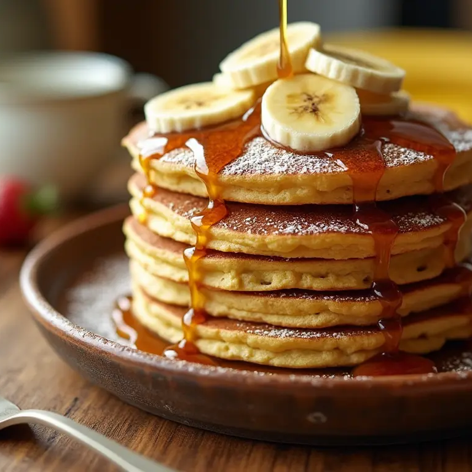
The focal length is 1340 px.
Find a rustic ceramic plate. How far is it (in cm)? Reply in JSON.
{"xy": [334, 405], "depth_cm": 37.7}
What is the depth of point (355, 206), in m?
0.42
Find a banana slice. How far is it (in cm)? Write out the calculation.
Pixel: (196, 107)
Endpoints: (146, 115), (255, 97)
Span in the image = √((255 - 146)² + (115 - 97)²) = 110 px
True span ≈ 3.7 cm
Depth = focal length · true span / span in the image = 1340 · 3.7 / 110 = 45.1 cm
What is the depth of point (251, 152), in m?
0.43
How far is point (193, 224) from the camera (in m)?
0.42
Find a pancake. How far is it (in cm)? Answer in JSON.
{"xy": [318, 172], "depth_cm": 41.3}
